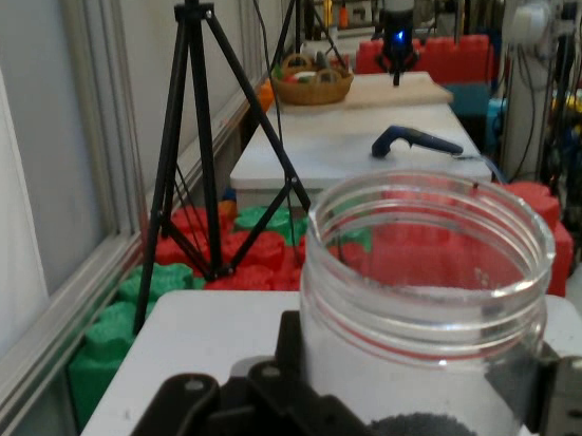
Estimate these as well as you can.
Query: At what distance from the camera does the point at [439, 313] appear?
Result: approx. 5.3 inches
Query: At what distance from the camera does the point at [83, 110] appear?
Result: approx. 46.2 inches
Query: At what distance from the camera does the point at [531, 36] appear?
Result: approx. 68.5 inches
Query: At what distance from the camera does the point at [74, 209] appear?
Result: approx. 44.7 inches
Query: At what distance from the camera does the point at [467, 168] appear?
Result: approx. 58.4 inches
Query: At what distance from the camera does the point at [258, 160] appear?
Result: approx. 63.9 inches
